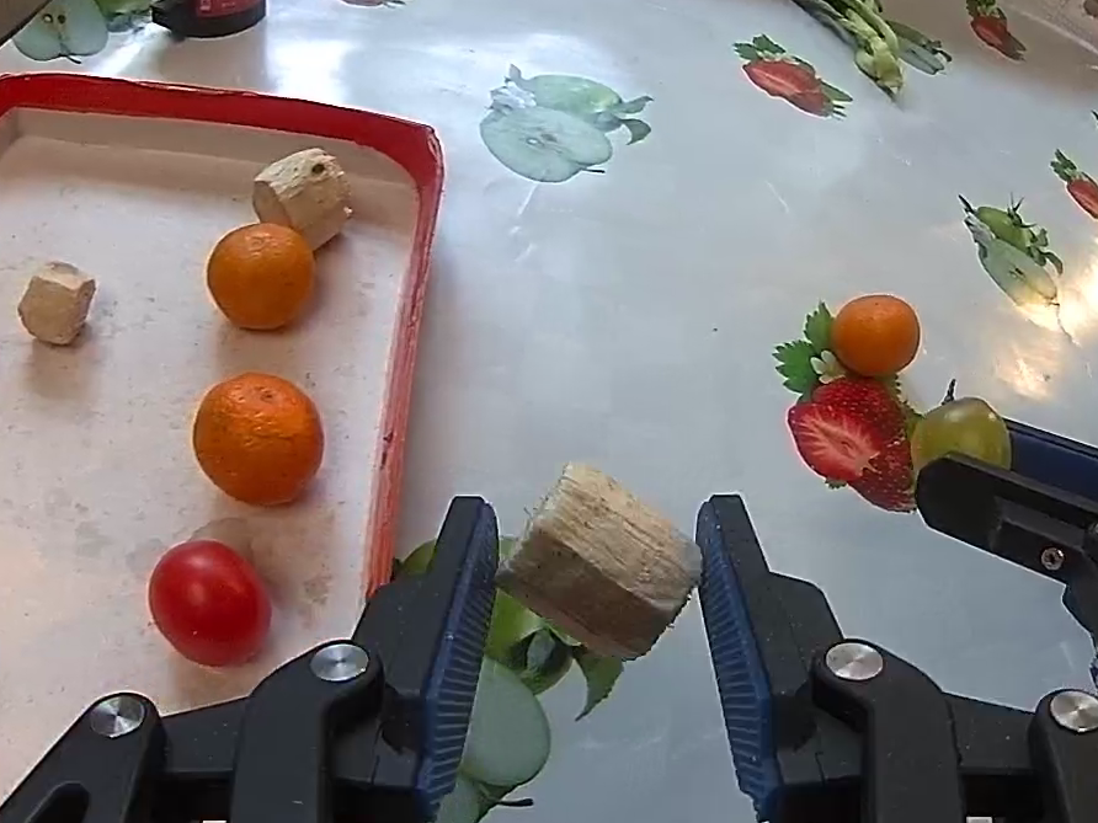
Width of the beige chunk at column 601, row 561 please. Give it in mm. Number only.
27
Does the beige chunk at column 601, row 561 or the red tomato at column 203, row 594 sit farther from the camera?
red tomato
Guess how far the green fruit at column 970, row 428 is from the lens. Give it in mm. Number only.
166
